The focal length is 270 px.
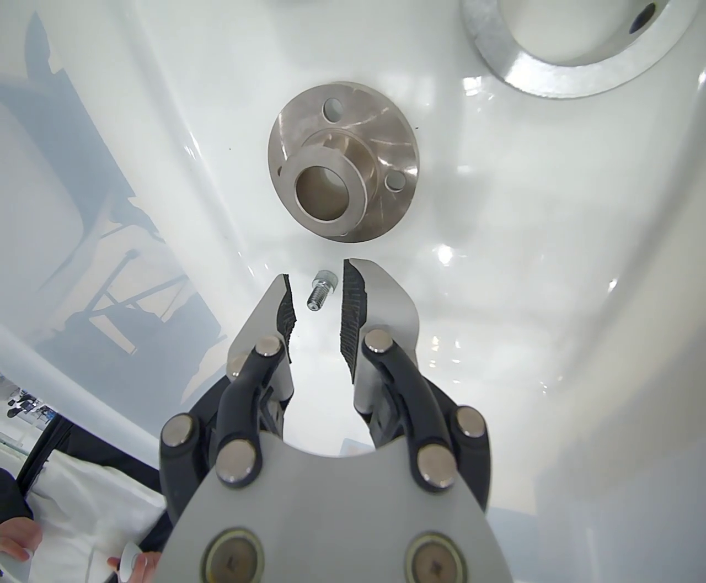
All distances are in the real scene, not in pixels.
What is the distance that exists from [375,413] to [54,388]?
0.332 ft

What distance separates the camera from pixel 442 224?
0.339ft

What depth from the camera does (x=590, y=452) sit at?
0.173 m

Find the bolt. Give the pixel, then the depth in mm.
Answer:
(320,290), 135 mm

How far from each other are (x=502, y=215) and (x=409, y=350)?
0.059m

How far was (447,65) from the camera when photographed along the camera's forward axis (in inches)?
2.79

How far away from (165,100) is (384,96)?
0.288 feet

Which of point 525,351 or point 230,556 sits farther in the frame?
point 525,351

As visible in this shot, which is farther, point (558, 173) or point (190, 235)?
point (190, 235)

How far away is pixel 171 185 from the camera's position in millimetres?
130

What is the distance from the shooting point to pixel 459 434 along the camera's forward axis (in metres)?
0.065

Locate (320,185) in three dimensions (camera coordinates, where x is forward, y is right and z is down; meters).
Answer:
(0.087, -0.007, -0.031)

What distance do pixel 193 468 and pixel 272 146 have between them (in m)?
0.098

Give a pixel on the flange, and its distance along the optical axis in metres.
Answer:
(341,168), 0.077 metres

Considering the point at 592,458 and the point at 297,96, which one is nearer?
the point at 297,96

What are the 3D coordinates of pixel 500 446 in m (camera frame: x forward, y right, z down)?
(0.213, 0.137, 0.142)

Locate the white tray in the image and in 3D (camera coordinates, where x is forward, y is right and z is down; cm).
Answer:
[497,287], at (11.4, 6.9, 0.4)

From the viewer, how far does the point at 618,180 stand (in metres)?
0.074

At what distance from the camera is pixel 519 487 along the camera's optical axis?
0.854ft

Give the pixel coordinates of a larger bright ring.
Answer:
[551,79]

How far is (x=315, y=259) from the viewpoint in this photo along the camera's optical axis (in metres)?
0.137
